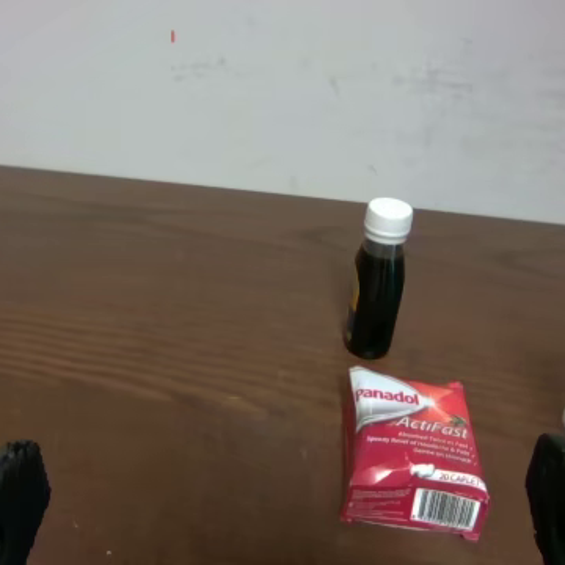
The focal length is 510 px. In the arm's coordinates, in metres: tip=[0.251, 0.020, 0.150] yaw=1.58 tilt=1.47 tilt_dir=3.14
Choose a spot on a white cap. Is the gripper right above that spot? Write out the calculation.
White cap: pixel (388, 212)
Where the gripper would land: below the picture
Offset right in the picture ≈ 0.076 m
Offset up in the picture ≈ 0.231 m
Picture right, in the arm's axes = (cos(yaw), sin(yaw)) = (cos(1.58), sin(1.58)) = (-0.009, 1.000)
Picture up, in the arm's axes = (-sin(yaw), cos(yaw)) = (-1.000, -0.009)
Move = offset right × picture right + offset up × picture up = 0.076 × (-0.009, 1.000) + 0.231 × (-1.000, -0.009) = (-0.232, 0.074) m
Target = tip + move = (0.251, 0.020) + (-0.232, 0.074) = (0.019, 0.094) m
Length of the move = √((-0.232)² + 0.074²) = 0.244 m
Lined up (within 0.02 m)? 0.244 ≥ 0.02, so no
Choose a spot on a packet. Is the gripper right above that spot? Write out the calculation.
Packet: pixel (416, 479)
Where the gripper would land: below the picture
Offset right in the picture ≈ 0.081 m
Offset up in the picture ≈ 0.097 m
Picture right, in the arm's axes = (cos(yaw), sin(yaw)) = (cos(1.58), sin(1.58)) = (-0.009, 1.000)
Picture up, in the arm's axes = (-sin(yaw), cos(yaw)) = (-1.000, -0.009)
Move = offset right × picture right + offset up × picture up = 0.081 × (-0.009, 1.000) + 0.097 × (-1.000, -0.009) = (-0.098, 0.080) m
Target = tip + move = (0.251, 0.020) + (-0.098, 0.080) = (0.153, 0.100) m
Length of the move = √((-0.098)² + 0.080²) = 0.127 m
Lined up (within 0.02 m)? 0.127 ≥ 0.02, so no
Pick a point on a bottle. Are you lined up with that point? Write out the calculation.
Bottle: pixel (377, 287)
Where the gripper would land: below the picture
Offset right in the picture ≈ 0.077 m
Offset up in the picture ≈ 0.222 m
Picture right, in the arm's axes = (cos(yaw), sin(yaw)) = (cos(1.58), sin(1.58)) = (-0.009, 1.000)
Picture up, in the arm's axes = (-sin(yaw), cos(yaw)) = (-1.000, -0.009)
Move = offset right × picture right + offset up × picture up = 0.077 × (-0.009, 1.000) + 0.222 × (-1.000, -0.009) = (-0.223, 0.075) m
Target = tip + move = (0.251, 0.020) + (-0.223, 0.075) = (0.028, 0.095) m
Length of the move = √((-0.223)² + 0.075²) = 0.235 m
Lined up (within 0.02 m)? 0.235 ≥ 0.02, so no
